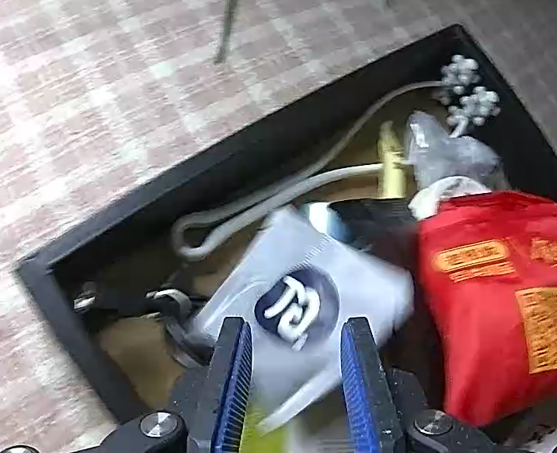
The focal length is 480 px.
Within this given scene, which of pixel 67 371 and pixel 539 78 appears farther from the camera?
pixel 539 78

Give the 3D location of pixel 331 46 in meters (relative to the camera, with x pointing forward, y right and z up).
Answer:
(0.326, 0.037, 0.129)

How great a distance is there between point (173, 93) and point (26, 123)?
0.091 metres

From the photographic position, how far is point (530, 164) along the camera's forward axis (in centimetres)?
31.6

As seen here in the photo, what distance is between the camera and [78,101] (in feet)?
0.838

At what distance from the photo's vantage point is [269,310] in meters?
0.189

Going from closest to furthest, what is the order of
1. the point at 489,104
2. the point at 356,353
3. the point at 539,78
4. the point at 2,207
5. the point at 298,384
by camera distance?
the point at 356,353
the point at 298,384
the point at 2,207
the point at 489,104
the point at 539,78

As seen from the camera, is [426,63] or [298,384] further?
[426,63]

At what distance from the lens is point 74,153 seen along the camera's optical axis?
248mm

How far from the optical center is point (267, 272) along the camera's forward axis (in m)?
0.191

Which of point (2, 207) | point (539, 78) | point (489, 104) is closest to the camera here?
point (2, 207)

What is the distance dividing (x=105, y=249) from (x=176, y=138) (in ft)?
0.293

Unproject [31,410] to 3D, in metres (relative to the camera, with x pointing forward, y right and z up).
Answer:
(0.207, -0.126, -0.094)

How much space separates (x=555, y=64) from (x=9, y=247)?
20.21 inches

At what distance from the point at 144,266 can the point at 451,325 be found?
0.148 meters

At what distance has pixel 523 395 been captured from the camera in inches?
7.09

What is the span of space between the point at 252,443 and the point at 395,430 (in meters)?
0.147

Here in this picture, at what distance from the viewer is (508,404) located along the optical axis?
18.1 centimetres

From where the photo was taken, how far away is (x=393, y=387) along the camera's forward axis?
89 mm

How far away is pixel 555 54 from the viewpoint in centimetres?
43.2

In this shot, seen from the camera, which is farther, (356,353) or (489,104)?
(489,104)

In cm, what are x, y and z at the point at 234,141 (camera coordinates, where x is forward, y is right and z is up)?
(22.8, -2.2, 4.1)

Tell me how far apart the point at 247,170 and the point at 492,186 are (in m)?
0.170
